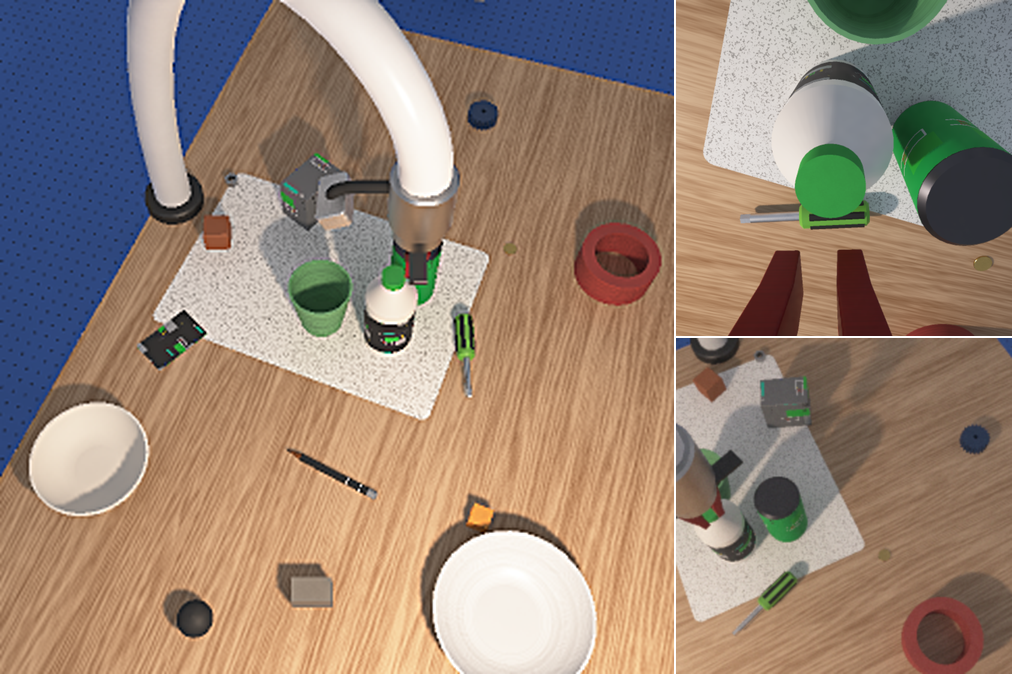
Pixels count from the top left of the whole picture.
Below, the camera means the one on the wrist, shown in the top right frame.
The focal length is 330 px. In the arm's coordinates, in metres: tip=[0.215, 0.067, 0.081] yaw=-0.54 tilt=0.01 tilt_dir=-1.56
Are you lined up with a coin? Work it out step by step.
Coin: pixel (982, 263)
Where the gripper would land: (825, 196)
Error right in the image ≈ 0.161 m
Error up in the image ≈ -0.158 m
Image right, in the arm's axes = (cos(yaw), sin(yaw)) = (cos(-0.54), sin(-0.54)) = (0.858, -0.514)
Image up, in the arm's axes = (-sin(yaw), cos(yaw)) = (0.514, 0.858)
Move = error right × image right + error up × image up = 0.161 × (0.858, -0.514) + (-0.158) × (0.514, 0.858) = (0.057, -0.218) m
Goal = tip + move = (0.215, 0.067) + (0.057, -0.218) = (0.272, -0.151) m
Length of the move = √(0.057² + (-0.218)²) = 0.225 m
Lined up (within 0.02 m)? 0.225 ≥ 0.02, so no
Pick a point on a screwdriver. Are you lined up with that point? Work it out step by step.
Screwdriver: pixel (813, 220)
Where the gripper would land: (825, 196)
Error right in the image ≈ -0.018 m
Error up in the image ≈ -0.083 m
Image right, in the arm's axes = (cos(yaw), sin(yaw)) = (cos(-0.54), sin(-0.54)) = (0.858, -0.514)
Image up, in the arm's axes = (-sin(yaw), cos(yaw)) = (0.514, 0.858)
Move = error right × image right + error up × image up = -0.018 × (0.858, -0.514) + (-0.083) × (0.514, 0.858) = (-0.058, -0.062) m
Goal = tip + move = (0.215, 0.067) + (-0.058, -0.062) = (0.157, 0.005) m
Length of the move = √((-0.058)² + (-0.062)²) = 0.085 m
Lined up (within 0.02 m)? 0.085 ≥ 0.02, so no
